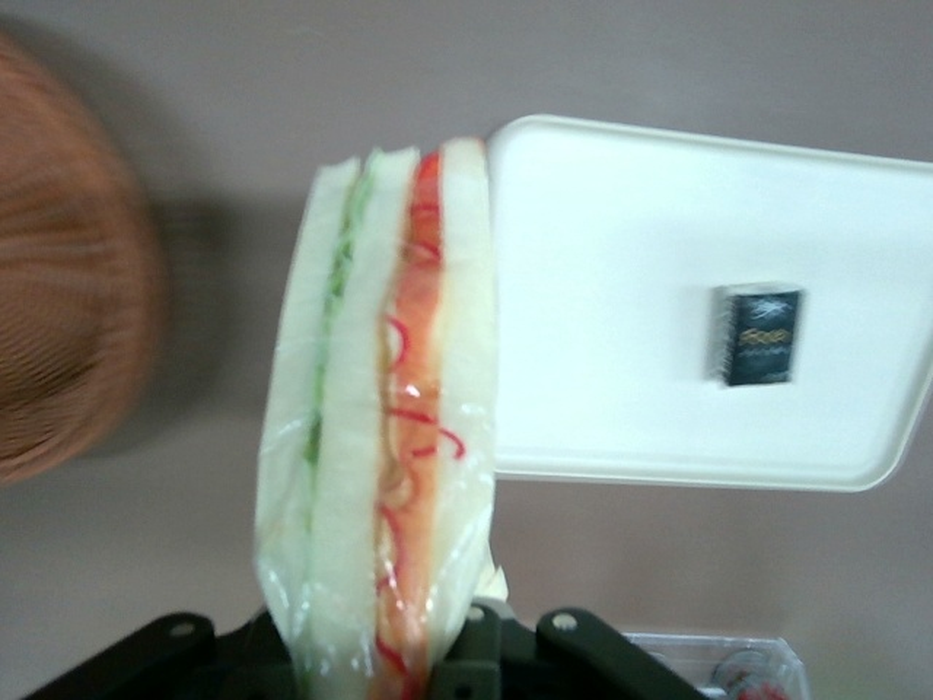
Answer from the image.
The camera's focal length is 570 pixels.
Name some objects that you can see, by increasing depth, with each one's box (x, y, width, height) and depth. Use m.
brown wicker basket: [0, 36, 165, 448], 0.365 m
white tray: [490, 117, 443, 374], 0.401 m
small black box: [717, 283, 85, 103], 0.407 m
clear plastic container: [625, 633, 187, 67], 0.531 m

